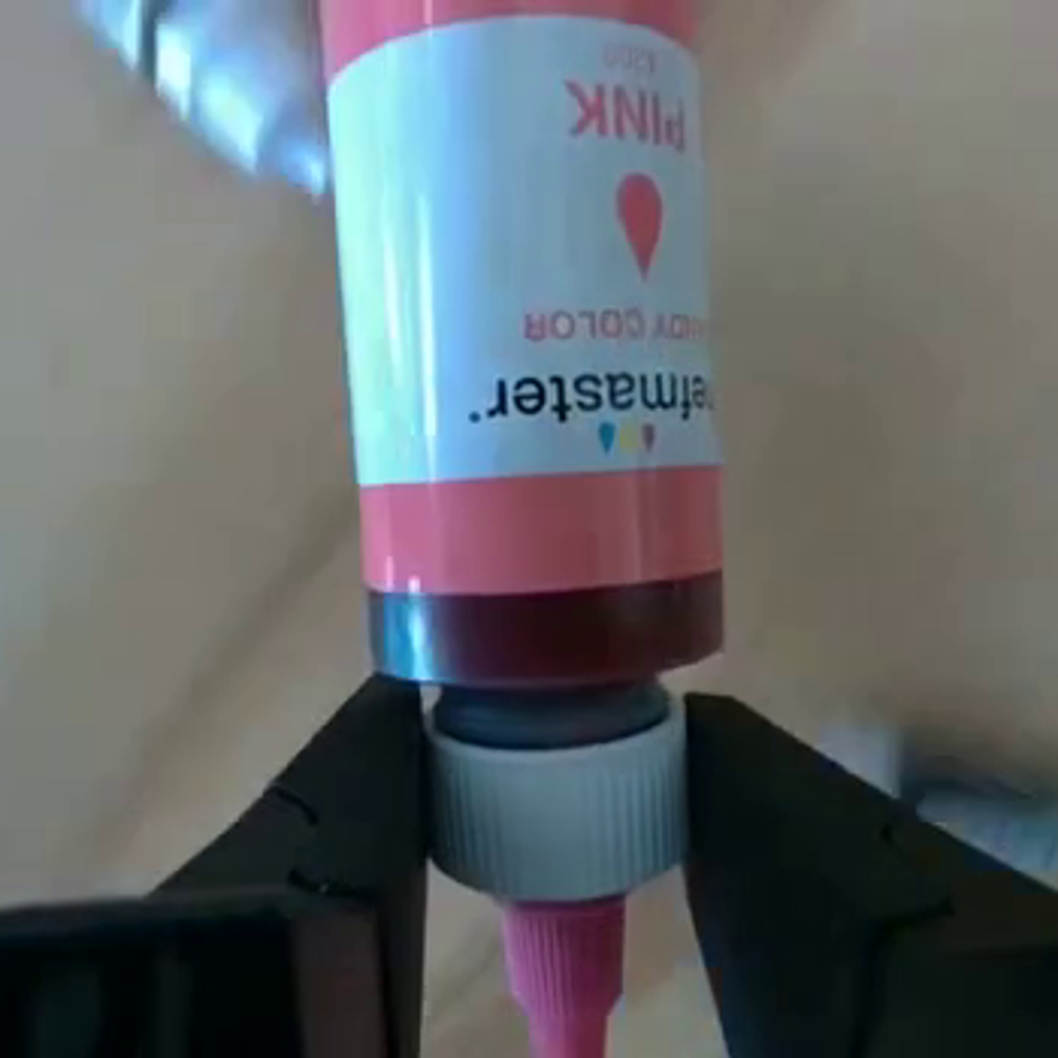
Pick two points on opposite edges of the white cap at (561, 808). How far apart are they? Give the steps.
True size ≈ 1.2 cm
Edges: (555, 752), (571, 899)
Size in pixels = √((571 - 555)² + (899 - 752)²) = 148 px
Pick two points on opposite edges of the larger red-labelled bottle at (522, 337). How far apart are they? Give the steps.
True size ≈ 3.0 cm
Edges: (349, 349), (705, 325)
Size in pixels = √((705 - 349)² + (349 - 325)²) = 357 px
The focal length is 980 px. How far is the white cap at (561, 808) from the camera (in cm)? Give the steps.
Depth = focal length · true size / size in pixels = 980 · 1.2 / 148 = 7.9 cm
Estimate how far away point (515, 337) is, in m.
0.074
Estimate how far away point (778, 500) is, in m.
0.136
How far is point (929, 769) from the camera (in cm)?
14.0
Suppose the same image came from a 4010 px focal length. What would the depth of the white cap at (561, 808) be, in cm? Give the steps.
Depth = focal length · true size / size in pixels = 4010 · 1.2 / 148 = 32.5 cm
